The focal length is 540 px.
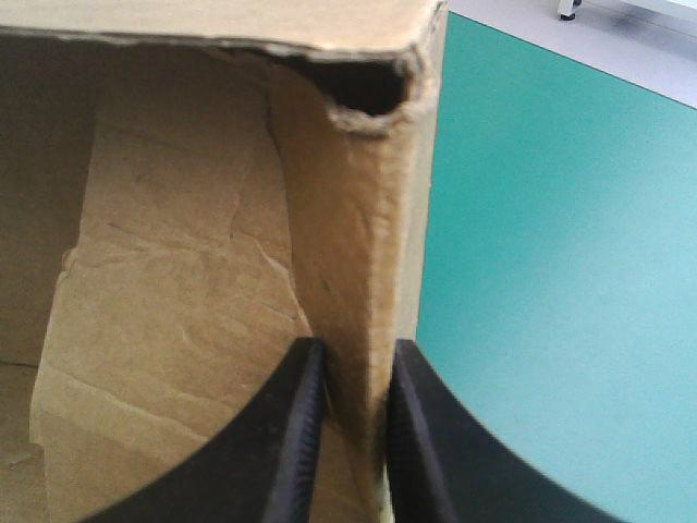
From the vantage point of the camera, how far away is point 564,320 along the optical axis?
271mm

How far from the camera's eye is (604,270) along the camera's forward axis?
28.9 centimetres

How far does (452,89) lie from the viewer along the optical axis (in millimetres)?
388

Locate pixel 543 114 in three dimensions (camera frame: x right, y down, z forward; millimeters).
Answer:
(133, -82, 367)

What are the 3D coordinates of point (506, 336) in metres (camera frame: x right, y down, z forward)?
(0.079, 0.050, 0.268)

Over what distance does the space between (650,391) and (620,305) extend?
0.149 ft

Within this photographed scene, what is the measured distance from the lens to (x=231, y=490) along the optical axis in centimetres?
6.5

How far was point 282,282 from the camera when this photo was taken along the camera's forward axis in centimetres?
12.9

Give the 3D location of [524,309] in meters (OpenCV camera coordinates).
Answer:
(0.090, 0.038, 0.276)

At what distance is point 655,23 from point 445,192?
0.250 m

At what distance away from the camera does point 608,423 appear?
240mm

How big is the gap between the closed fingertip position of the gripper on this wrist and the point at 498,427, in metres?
0.145

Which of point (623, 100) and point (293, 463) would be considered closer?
point (293, 463)

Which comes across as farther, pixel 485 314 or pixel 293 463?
pixel 485 314

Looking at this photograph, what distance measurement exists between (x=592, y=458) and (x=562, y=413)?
0.068ft

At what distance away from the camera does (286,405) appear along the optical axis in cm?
8.8

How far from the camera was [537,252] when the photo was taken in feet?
0.979

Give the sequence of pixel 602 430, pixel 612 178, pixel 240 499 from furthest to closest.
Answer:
pixel 612 178
pixel 602 430
pixel 240 499

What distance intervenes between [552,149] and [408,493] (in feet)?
0.994

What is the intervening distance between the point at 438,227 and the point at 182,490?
0.261 metres

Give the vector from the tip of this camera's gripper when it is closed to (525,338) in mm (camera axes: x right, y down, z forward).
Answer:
(86, 18, 144)

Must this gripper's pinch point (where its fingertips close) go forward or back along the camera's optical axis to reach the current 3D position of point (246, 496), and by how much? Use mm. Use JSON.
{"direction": "back", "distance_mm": 59}

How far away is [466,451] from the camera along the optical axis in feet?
0.251

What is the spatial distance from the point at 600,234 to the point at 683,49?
20.6 cm

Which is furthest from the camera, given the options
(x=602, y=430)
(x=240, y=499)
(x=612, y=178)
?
(x=612, y=178)

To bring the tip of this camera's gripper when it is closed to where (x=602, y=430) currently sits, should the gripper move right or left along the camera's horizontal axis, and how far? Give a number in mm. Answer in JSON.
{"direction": "right", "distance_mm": 110}
